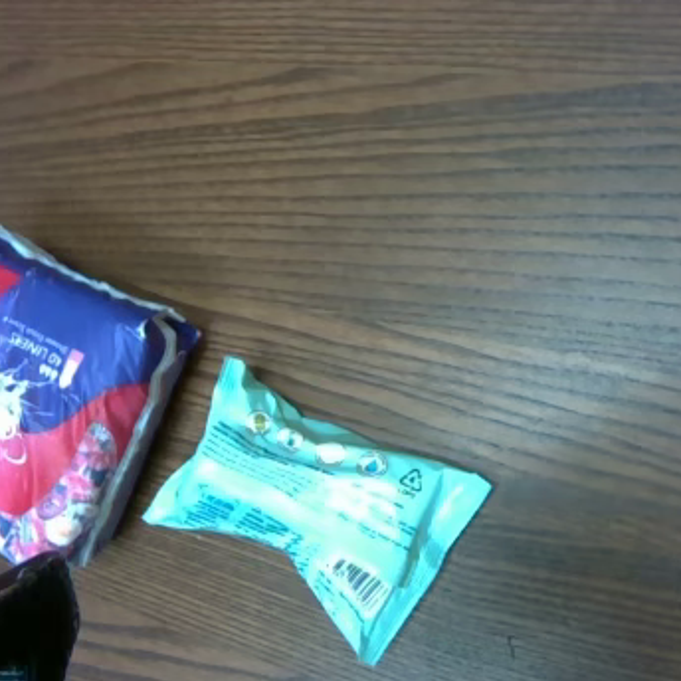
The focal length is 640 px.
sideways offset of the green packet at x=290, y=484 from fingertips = 3.9 centimeters to the left
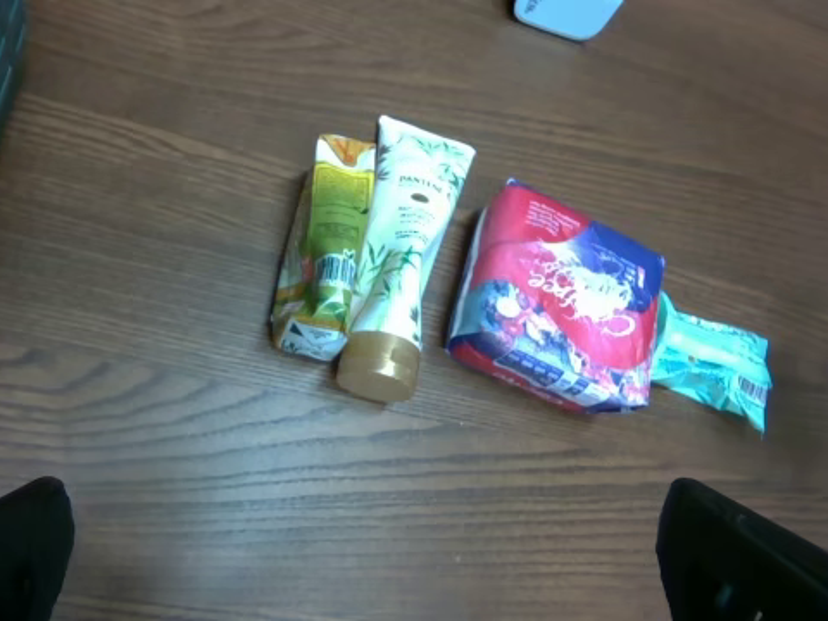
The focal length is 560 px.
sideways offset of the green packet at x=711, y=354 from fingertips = 26.3 centimeters to the right
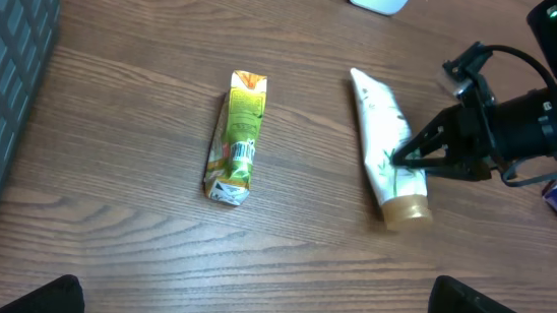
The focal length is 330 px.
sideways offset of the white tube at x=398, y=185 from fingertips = 16.8 centimeters to the right
